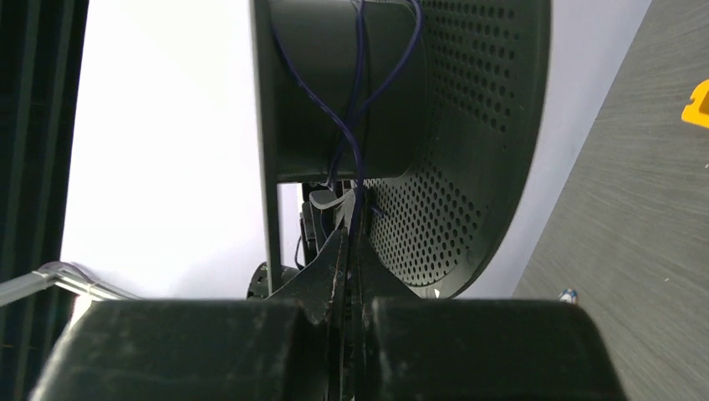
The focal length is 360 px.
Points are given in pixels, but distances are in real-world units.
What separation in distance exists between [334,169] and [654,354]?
315 mm

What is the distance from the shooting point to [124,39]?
2.258 feet

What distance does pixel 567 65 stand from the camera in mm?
587

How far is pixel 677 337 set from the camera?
274 millimetres

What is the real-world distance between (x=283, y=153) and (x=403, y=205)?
6.2cm

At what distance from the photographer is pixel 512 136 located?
9.7 cm

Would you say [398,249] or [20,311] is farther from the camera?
[20,311]

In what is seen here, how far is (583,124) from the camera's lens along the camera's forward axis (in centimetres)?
59.9

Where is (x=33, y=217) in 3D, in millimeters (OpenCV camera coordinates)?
(-1952, 96, 2158)

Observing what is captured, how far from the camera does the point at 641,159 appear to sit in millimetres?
389

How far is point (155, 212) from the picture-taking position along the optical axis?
76.1 centimetres

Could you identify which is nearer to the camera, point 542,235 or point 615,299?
point 615,299

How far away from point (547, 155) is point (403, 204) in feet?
1.802

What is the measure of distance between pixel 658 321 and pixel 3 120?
9.102 feet

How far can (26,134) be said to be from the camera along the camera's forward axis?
203.0cm

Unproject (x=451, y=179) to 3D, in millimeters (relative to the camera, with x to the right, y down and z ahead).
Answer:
(34, -8, 129)

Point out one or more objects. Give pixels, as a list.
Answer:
- wire [358,167]

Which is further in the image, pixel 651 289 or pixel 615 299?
pixel 615 299
